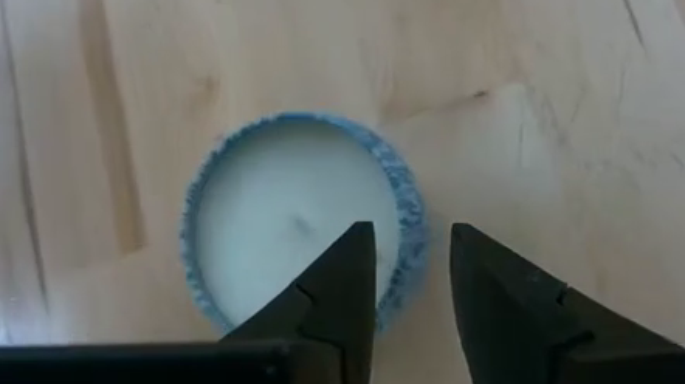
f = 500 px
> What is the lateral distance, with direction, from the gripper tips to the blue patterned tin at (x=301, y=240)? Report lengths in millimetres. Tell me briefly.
Approximately 26 mm to the left.
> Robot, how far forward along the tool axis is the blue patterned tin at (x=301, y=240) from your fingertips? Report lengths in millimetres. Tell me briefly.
That'd be 9 mm.
